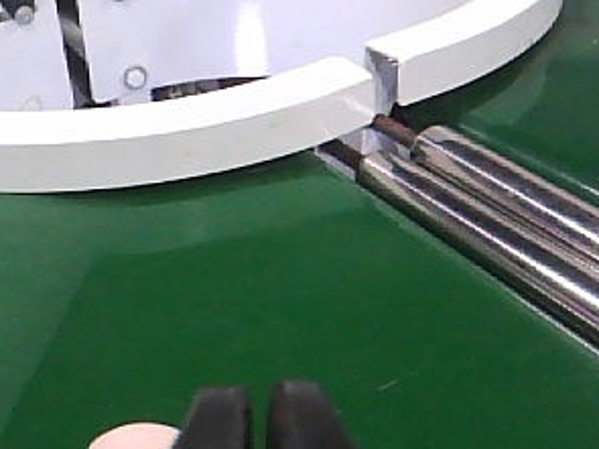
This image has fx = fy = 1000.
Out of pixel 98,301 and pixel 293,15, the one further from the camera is pixel 293,15.
